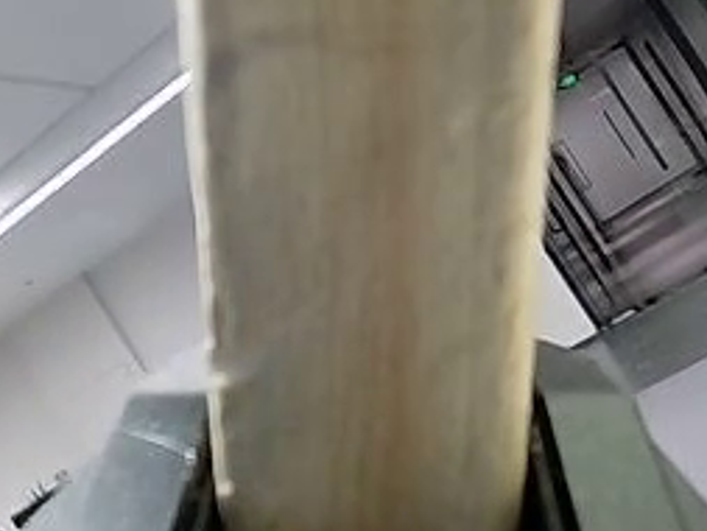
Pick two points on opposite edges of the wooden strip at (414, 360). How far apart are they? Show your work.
Physical size ≈ 2.4 cm
Edge pixels: (213, 345), (528, 370)
Apparent size = √((528 − 213)² + (370 − 345)²) = 316 px
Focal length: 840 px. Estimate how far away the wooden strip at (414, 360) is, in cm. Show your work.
Distance from the camera = focal length × physical size ÷ apparent size = 840 × 2.4 ÷ 316 = 6.4 cm
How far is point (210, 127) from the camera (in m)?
0.060
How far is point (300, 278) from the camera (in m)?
0.061
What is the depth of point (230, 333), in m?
0.063
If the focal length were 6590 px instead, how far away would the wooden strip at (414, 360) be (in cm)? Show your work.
Distance from the camera = focal length × physical size ÷ apparent size = 6590 × 2.4 ÷ 316 = 50.1 cm
